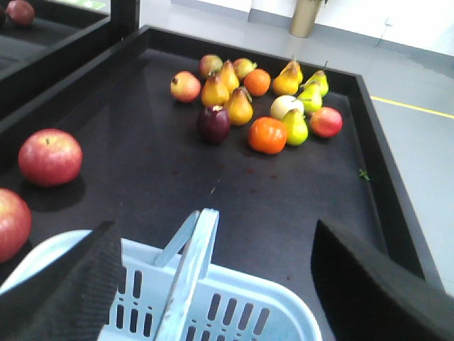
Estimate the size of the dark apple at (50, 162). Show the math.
Real span ≈ 9.7 cm
Edges: (50, 128), (50, 186)
Apparent span = 186 - 128 = 58 px
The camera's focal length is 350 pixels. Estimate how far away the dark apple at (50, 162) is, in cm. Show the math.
Depth = focal length * real span / apparent span = 350 * 9.7 / 58 = 58.5 cm
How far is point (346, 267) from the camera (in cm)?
9.4
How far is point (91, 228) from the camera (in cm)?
54.7
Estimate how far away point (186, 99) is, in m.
0.889
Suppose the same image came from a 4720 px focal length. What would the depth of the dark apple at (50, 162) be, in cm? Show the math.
Depth = focal length * real span / apparent span = 4720 * 9.7 / 58 = 789.4 cm
